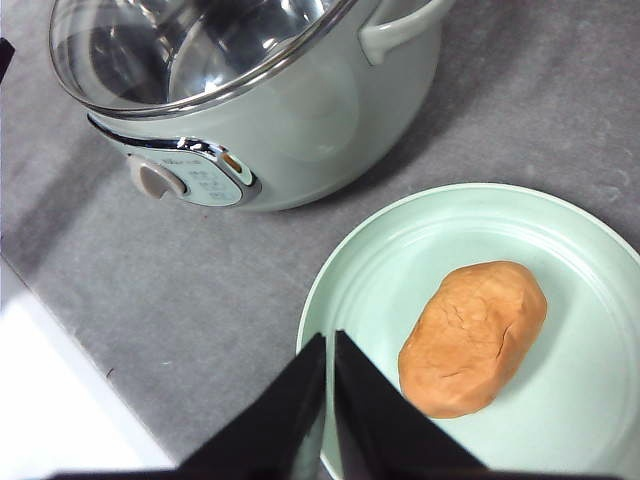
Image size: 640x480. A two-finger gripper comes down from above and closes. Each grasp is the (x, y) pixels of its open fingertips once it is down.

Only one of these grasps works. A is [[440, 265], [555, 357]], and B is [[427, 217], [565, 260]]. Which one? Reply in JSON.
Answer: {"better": "A", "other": "misses"}

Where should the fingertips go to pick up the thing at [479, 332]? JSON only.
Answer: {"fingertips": [[415, 302], [540, 379]]}

